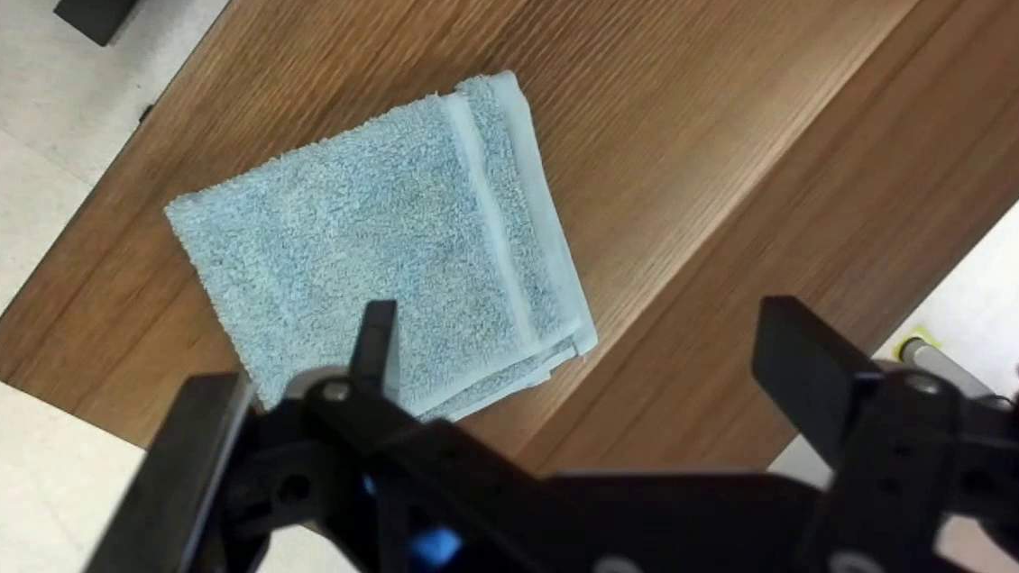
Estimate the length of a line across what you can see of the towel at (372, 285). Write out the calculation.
Actual size ≈ 17.3 cm
Opposite edges: (232, 344), (555, 210)
Size in pixels = √((555 − 232)² + (344 − 210)²) = 350 px
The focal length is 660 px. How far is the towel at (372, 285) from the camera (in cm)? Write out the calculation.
Depth = focal length × actual size / size in pixels = 660 × 17.3 / 350 = 32.6 cm
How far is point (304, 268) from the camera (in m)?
0.317
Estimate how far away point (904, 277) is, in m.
0.416
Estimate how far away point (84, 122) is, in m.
0.914
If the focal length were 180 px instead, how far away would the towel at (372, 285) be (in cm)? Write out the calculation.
Depth = focal length × actual size / size in pixels = 180 × 17.3 / 350 = 8.9 cm
